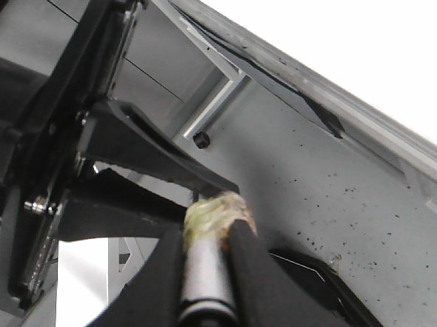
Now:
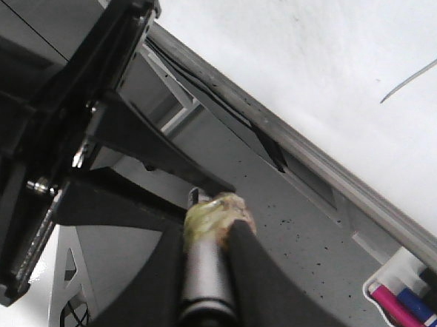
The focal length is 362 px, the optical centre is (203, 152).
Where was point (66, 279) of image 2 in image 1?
[121, 262]
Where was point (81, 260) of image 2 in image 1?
[133, 243]
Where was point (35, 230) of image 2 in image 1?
moved
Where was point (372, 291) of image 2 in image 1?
out of view
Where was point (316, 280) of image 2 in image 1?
[387, 251]
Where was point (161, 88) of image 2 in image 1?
[204, 63]
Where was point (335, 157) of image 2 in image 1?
[393, 115]
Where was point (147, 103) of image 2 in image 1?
[192, 80]
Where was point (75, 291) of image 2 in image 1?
[130, 273]
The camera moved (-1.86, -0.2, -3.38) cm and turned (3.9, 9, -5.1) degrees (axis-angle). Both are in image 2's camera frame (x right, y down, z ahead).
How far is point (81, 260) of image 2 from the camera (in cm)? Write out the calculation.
In image 1: (133, 243)
Lens distortion: small
With the camera's turn undone = (133, 243) rotated by (-3.9, -9, 5.1) degrees = (60, 265)
Parallax in x = 60 - 81 = -21 px
Pixels from centre = 60 - 203 = -143 px
Depth = (focal length * move right - pixels from centre * move ahead) / parallax = (362 * (-1.86) - (-143) * (-3.38)) / (-21) = (-673.32 - 483.34) / (-21) = -1156.66 / (-21) = 55.1 cm
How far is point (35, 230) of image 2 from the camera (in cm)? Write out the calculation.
In image 1: it moved, so can't triangulate
Depth by eye: about 16.6 cm
